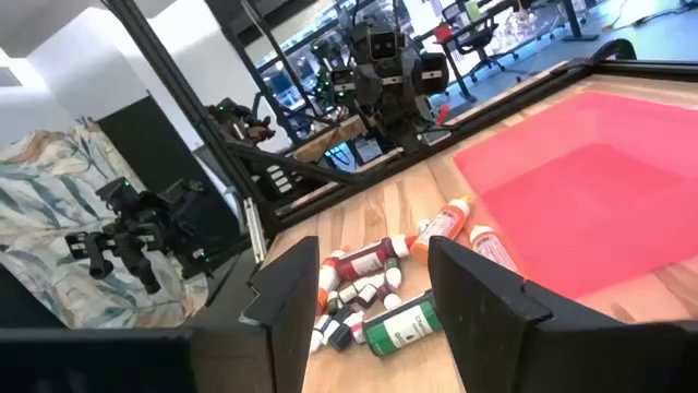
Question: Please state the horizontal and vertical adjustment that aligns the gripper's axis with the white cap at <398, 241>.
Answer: Right by 5.3cm and down by 15.5cm.

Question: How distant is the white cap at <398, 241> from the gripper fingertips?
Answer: Roughly 34.3cm.

